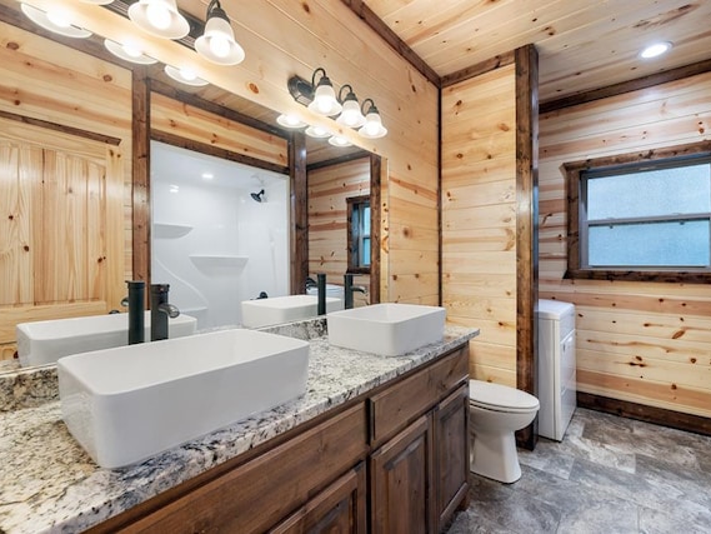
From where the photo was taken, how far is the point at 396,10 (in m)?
1.92

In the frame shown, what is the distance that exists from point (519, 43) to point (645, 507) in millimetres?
2639

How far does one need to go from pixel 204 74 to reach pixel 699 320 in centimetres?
335

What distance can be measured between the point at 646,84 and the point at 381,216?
2337 millimetres

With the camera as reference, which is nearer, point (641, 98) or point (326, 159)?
point (326, 159)

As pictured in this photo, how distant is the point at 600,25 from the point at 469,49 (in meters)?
0.72

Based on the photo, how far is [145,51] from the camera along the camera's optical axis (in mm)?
1079

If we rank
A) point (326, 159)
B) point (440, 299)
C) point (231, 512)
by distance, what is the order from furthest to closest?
point (440, 299), point (326, 159), point (231, 512)

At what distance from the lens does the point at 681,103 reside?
2484 millimetres

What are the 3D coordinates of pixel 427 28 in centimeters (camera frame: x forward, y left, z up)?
(205, -42, 140)

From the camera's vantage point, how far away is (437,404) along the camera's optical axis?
1440 millimetres

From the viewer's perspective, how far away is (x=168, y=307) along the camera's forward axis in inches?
41.6

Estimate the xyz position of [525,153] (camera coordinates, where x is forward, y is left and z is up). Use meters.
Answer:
(2.17, -1.06, 0.71)

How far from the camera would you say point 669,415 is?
2.55 meters

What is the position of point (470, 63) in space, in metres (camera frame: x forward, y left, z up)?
(2.38, -0.78, 1.39)

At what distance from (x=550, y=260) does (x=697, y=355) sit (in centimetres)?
115

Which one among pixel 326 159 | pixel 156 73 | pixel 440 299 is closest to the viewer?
pixel 156 73

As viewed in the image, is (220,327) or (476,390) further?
(476,390)

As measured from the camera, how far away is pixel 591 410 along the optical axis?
2827 millimetres

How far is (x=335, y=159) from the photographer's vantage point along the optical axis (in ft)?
5.90

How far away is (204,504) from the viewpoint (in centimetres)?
66

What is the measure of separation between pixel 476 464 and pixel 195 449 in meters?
1.89

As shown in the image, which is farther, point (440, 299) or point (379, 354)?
point (440, 299)
